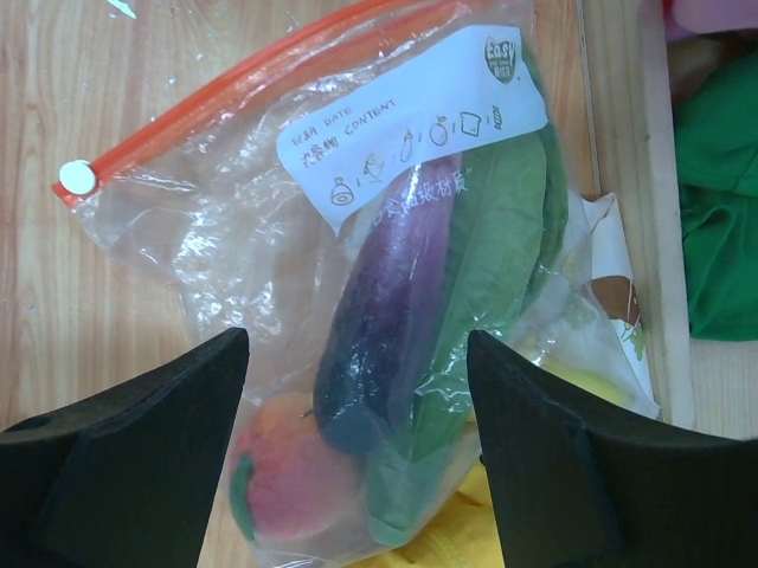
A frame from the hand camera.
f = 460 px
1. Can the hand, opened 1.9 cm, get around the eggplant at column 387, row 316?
No.
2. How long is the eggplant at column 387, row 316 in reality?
13.2 cm.
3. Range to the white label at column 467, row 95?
19.6 cm.
